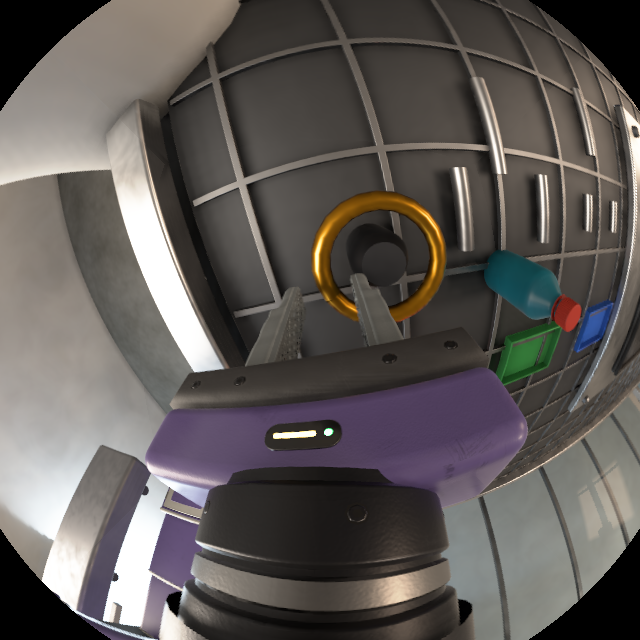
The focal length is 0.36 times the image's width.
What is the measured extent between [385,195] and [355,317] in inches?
4.03

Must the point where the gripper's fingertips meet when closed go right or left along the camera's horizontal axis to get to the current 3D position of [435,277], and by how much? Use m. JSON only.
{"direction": "right", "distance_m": 0.090}

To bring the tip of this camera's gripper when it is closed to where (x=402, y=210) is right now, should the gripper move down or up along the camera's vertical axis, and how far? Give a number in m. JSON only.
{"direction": "up", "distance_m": 0.061}

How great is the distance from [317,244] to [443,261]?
103mm

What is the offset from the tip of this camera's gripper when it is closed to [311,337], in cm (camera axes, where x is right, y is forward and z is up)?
(-1.7, 10.3, -4.3)

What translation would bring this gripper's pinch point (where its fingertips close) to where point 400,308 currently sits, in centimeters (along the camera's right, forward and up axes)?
(6.4, 0.7, -1.1)

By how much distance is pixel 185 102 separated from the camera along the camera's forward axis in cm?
14.3

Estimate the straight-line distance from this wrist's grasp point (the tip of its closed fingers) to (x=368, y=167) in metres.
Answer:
0.136

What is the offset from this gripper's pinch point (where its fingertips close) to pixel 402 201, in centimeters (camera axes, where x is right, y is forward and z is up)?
(5.4, -3.9, 6.6)

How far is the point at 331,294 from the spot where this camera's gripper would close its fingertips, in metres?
0.003

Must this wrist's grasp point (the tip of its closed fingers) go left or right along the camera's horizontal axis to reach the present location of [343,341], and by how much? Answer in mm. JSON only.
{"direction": "right", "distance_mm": 24}

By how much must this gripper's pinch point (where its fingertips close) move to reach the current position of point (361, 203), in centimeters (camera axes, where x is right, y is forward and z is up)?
(2.4, -3.6, 6.3)

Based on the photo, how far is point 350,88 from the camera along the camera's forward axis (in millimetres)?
144

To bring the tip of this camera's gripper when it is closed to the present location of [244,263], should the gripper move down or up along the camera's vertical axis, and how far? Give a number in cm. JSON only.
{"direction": "up", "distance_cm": 4.2}

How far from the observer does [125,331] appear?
1277 mm

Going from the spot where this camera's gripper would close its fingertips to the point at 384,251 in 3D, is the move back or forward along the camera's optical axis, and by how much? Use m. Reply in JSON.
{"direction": "back", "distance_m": 0.019}

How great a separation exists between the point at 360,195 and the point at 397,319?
0.108 m

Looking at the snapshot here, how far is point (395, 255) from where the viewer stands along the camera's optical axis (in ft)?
0.545

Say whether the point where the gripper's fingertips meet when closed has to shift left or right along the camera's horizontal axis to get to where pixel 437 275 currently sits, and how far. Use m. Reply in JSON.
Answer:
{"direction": "right", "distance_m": 0.092}

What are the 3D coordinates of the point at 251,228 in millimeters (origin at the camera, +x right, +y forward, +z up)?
(-70, 215, 93)
